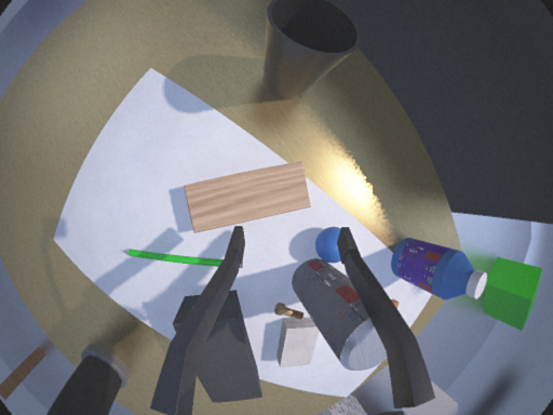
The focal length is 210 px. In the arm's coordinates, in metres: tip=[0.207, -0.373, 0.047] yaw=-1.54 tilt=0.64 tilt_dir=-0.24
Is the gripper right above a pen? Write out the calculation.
Pen: pixel (174, 258)
Going straight down, the gripper lands at: (273, 221)
Gap right in the picture ≈ -0.108 m
Gap up in the picture ≈ -0.039 m
Picture right, in the arm's axes = (cos(yaw), sin(yaw)) = (cos(-1.54), sin(-1.54)) = (0.031, -1.000)
Picture up, in the arm's axes = (-sin(yaw), cos(yaw)) = (1.000, 0.031)
Move = gap right × picture right + gap up × picture up = -0.108 × (0.031, -1.000) + (-0.039) × (1.000, 0.031) = (-0.042, 0.107) m
New position = tip + move = (0.207, -0.373) + (-0.042, 0.107) = (0.165, -0.266) m
Length of the move = √((-0.042)² + 0.107²) = 0.115 m
Lined up (within 0.02 m)? 0.115 ≥ 0.02, so no
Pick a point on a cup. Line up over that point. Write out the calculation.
Cup: pixel (310, 31)
Going straight down, the gripper lands at: (273, 221)
Gap right in the picture ≈ 0.023 m
Gap up in the picture ≈ 0.195 m
Picture right, in the arm's axes = (cos(yaw), sin(yaw)) = (cos(-1.54), sin(-1.54)) = (0.031, -1.000)
Picture up, in the arm's axes = (-sin(yaw), cos(yaw)) = (1.000, 0.031)
Move = gap right × picture right + gap up × picture up = 0.023 × (0.031, -1.000) + 0.195 × (1.000, 0.031) = (0.196, -0.017) m
New position = tip + move = (0.207, -0.373) + (0.196, -0.017) = (0.403, -0.390) m
Length of the move = √(0.196² + (-0.017)²) = 0.197 m
Lined up before the move (within 0.02 m)? 0.197 ≥ 0.02, so no
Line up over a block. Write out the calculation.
Block: pixel (246, 196)
Going straight down, the gripper lands at: (273, 221)
Gap right in the picture ≈ -0.030 m
Gap up in the picture ≈ 0.027 m
Picture right, in the arm's axes = (cos(yaw), sin(yaw)) = (cos(-1.54), sin(-1.54)) = (0.031, -1.000)
Picture up, in the arm's axes = (-sin(yaw), cos(yaw)) = (1.000, 0.031)
Move = gap right × picture right + gap up × picture up = -0.030 × (0.031, -1.000) + 0.027 × (1.000, 0.031) = (0.026, 0.031) m
New position = tip + move = (0.207, -0.373) + (0.026, 0.031) = (0.233, -0.342) m
Length of the move = √(0.026² + 0.031²) = 0.040 m
Lined up before the move (within 0.02 m)? 0.040 ≥ 0.02, so no
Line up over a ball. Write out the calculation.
Ball: pixel (328, 244)
Going straight down, the gripper lands at: (273, 221)
Gap right in the picture ≈ 0.049 m
Gap up in the picture ≈ -0.020 m
Picture right, in the arm's axes = (cos(yaw), sin(yaw)) = (cos(-1.54), sin(-1.54)) = (0.031, -1.000)
Picture up, in the arm's axes = (-sin(yaw), cos(yaw)) = (1.000, 0.031)
Move = gap right × picture right + gap up × picture up = 0.049 × (0.031, -1.000) + (-0.020) × (1.000, 0.031) = (-0.018, -0.050) m
New position = tip + move = (0.207, -0.373) + (-0.018, -0.050) = (0.189, -0.423) m
Length of the move = √((-0.018)² + (-0.050)²) = 0.053 m
Lined up before the move (within 0.02 m)? 0.053 ≥ 0.02, so no
